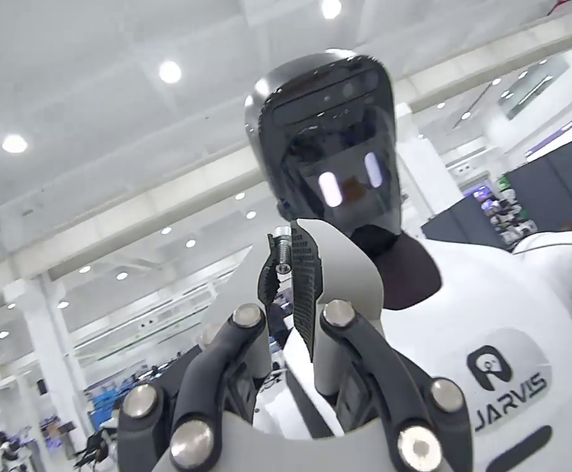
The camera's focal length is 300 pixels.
- Quick one: the spot at pixel (191, 64) nearer the lens than the spot at pixel (128, 155)?
- Yes.
- how far away is the spot at pixel (3, 323) from the camera in this shot
- 562 cm.
- What's the range from the camera to the spot at pixel (528, 91)?
- Looks like 590 cm.
